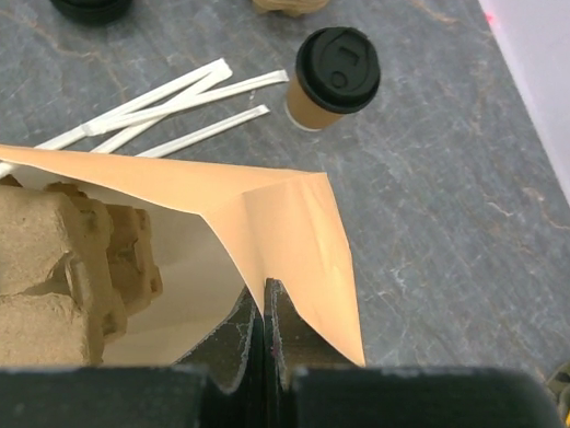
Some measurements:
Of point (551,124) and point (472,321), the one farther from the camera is point (551,124).
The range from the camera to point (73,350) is 128 mm.
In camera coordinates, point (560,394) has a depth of 541 mm.
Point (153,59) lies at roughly 471 mm from the camera.
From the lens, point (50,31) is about 444 mm away.
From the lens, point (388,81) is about 561 mm away.
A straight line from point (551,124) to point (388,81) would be 253 mm long.
